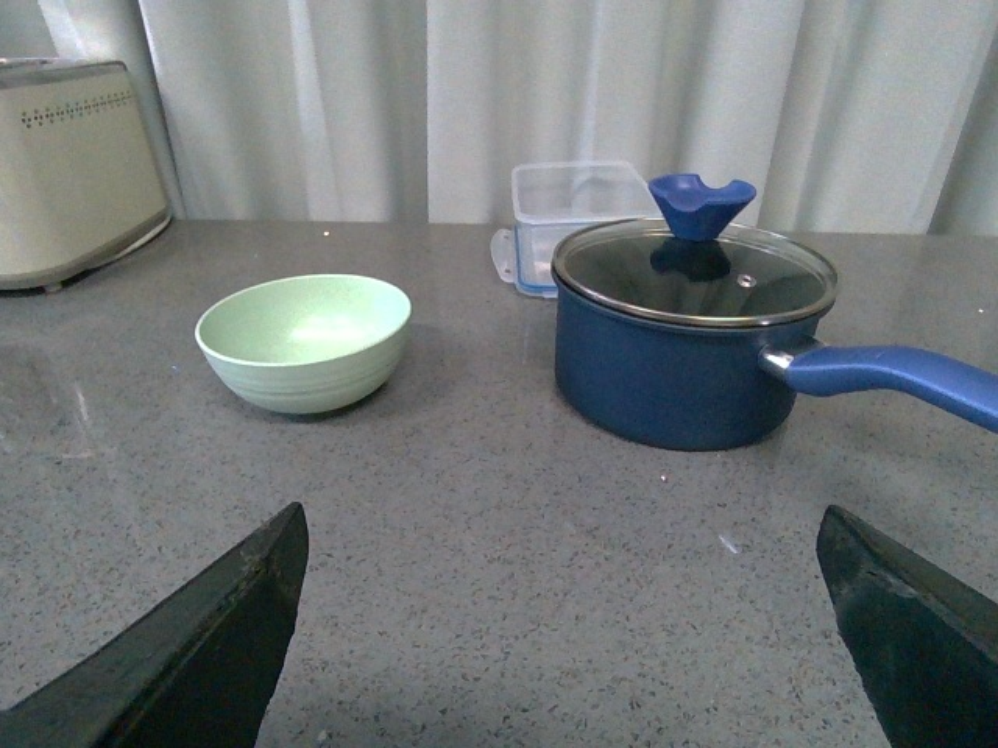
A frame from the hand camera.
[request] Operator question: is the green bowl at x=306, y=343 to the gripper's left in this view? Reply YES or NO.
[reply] YES
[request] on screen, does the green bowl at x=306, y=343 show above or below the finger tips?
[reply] above
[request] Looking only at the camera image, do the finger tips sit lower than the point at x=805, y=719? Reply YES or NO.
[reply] NO
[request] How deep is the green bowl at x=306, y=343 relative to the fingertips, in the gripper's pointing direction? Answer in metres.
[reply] 0.326 m
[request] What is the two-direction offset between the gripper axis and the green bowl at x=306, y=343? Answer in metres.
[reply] 0.149 m to the left, 0.131 m down
